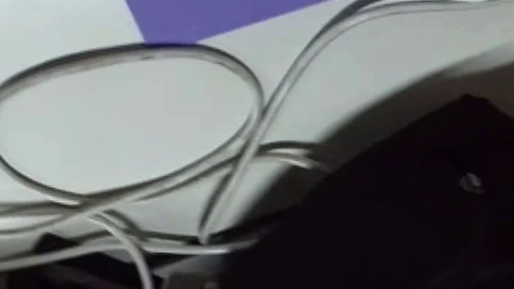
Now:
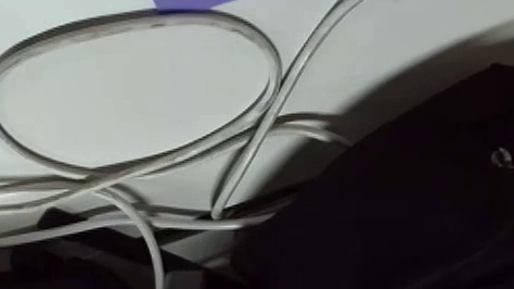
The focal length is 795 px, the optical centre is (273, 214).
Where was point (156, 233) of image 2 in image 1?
[147, 257]
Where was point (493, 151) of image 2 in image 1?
[462, 176]
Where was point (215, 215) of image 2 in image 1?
[203, 240]
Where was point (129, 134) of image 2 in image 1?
[120, 161]
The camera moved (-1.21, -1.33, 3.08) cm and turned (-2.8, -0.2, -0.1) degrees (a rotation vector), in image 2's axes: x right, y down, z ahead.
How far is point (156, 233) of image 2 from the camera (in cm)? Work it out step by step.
Same point in image 1: (147, 257)
Lens distortion: small
Corrected for the turn = (147, 257) rotated by (2.8, 0.2, 0.1) degrees = (150, 218)
Parallax in y = 218 - 233 = -15 px
Pixels from centre = 218 - 214 = 4 px
Depth = (focal length * move down - pixels from centre * move ahead) / parallax = (795 * (-1.33) - 4 * 3.08) / (-15) = (-1057.35 - 12.32) / (-15) = -1069.67 / (-15) = 71.3 cm
